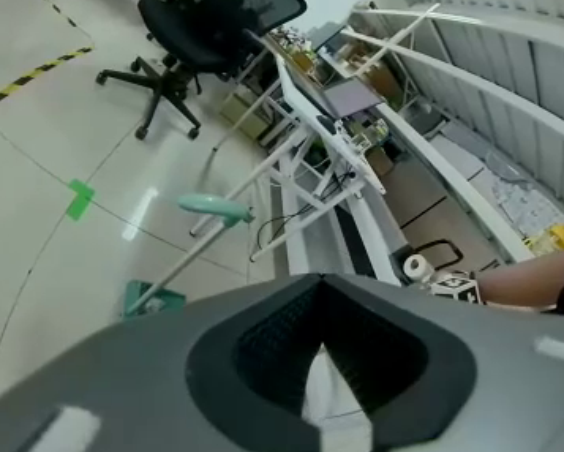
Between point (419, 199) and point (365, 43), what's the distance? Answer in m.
1.878 m
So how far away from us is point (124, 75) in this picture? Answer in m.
1.007 m
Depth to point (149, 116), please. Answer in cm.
106.8 cm
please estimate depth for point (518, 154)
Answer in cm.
85.8 cm
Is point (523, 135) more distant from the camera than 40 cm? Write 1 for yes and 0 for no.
1
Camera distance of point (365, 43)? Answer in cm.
181.5 cm
